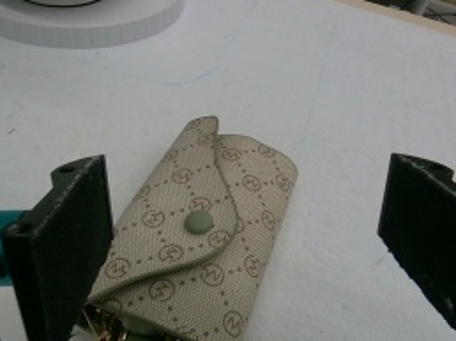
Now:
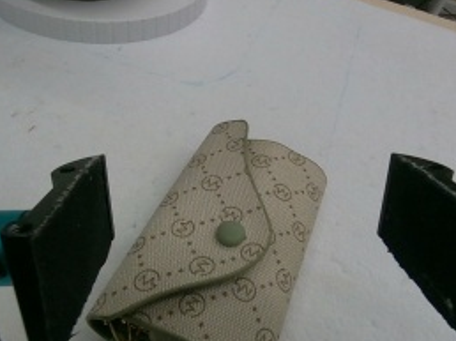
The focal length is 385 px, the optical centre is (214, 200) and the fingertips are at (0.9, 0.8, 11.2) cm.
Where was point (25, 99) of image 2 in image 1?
[5, 104]
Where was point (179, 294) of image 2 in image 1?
[149, 280]
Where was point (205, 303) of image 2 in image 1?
[174, 288]
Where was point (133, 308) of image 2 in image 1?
[104, 294]
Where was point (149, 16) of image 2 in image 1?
[126, 21]
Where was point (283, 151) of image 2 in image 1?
[254, 144]
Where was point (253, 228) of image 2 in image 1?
[221, 216]
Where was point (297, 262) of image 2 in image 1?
[267, 249]
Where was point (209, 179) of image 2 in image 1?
[180, 172]
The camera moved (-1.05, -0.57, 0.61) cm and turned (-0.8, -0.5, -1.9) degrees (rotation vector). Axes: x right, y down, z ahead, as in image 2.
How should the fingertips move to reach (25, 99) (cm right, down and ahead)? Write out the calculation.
Match in image 1: (5, 104)
Lens distortion: small
Corrected for the turn = (5, 104) rotated by (0.8, 0.5, 1.9) degrees = (12, 92)
Parallax in x = 12 - 25 = -13 px
Pixels from centre = 12 - 214 = -202 px
Depth = (focal length * move right - pixels from centre * move ahead) / parallax = (385 * (-1.05) - (-202) * 0.61) / (-13) = (-404.25 - (-123.22)) / (-13) = -281.03 / (-13) = 21.6 cm
Right of the camera = (x - centre x) * depth / focal length = (25 - 214) * 21.6 / 385 = -10.6 cm
Down from the camera = (y - centre y) * depth / focal length = (99 - 200) * 21.6 / 385 = -5.7 cm
Offset = (right, down, depth) - fingertips = (-10.6, -5.7, 21.6) - (0.9, 0.8, 11.2) = (-11.5, -6.5, 10.4) cm
Between the fingers? no
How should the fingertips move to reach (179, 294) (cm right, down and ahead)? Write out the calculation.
Match in image 1: (149, 280)
Lens distortion: small
Corrected for the turn = (149, 280) rotated by (0.8, 0.5, 1.9) degrees = (150, 272)
Parallax in x = 150 - 179 = -29 px
Pixels from centre = 150 - 214 = -64 px
Depth = (focal length * move right - pixels from centre * move ahead) / parallax = (385 * (-1.05) - (-64) * 0.61) / (-29) = (-404.25 - (-39.04)) / (-29) = -365.21 / (-29) = 12.6 cm
Right of the camera = (x - centre x) * depth / focal length = (179 - 214) * 12.6 / 385 = -1.1 cm
Down from the camera = (y - centre y) * depth / focal length = (294 - 200) * 12.6 / 385 = 3.1 cm
Offset = (right, down, depth) - fingertips = (-1.1, 3.1, 12.6) - (0.9, 0.8, 11.2) = (-2.0, 2.3, 1.4) cm
Between the fingers? no
